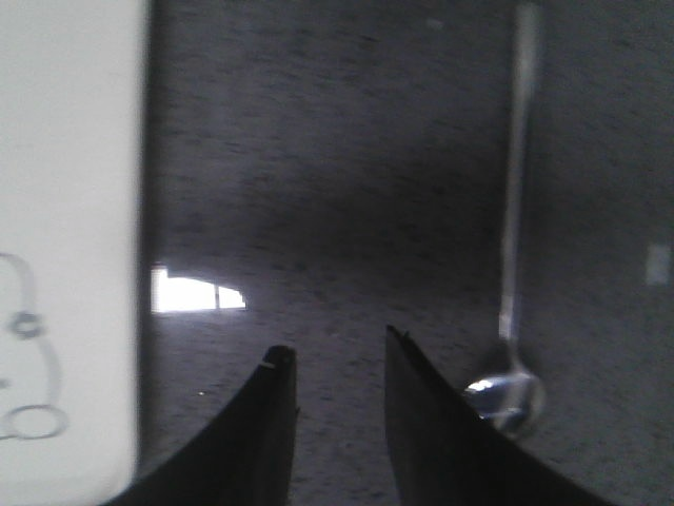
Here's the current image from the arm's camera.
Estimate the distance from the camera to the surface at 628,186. 21 cm
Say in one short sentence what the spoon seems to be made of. The spoon seems to be made of shiny metal.
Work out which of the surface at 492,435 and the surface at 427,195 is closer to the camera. the surface at 492,435
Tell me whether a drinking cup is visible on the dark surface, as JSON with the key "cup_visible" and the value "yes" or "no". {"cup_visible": "no"}
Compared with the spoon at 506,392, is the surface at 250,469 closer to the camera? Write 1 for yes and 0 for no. 1
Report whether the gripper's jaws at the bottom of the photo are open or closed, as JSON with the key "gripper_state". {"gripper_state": "open"}
